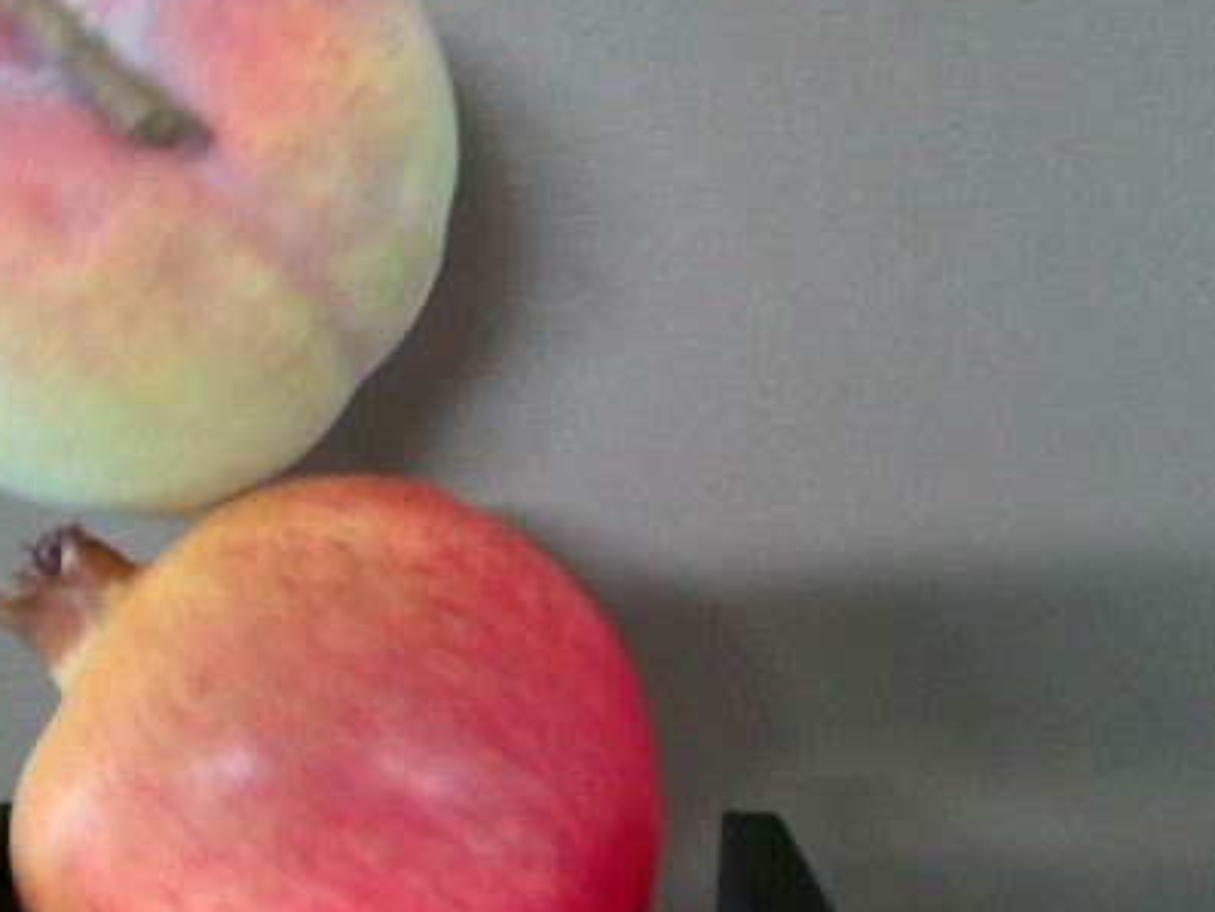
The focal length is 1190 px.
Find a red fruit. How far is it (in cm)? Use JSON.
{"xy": [344, 800], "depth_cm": 11.4}
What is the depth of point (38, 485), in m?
0.133
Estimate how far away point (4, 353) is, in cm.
12.3
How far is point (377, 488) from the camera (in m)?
0.138
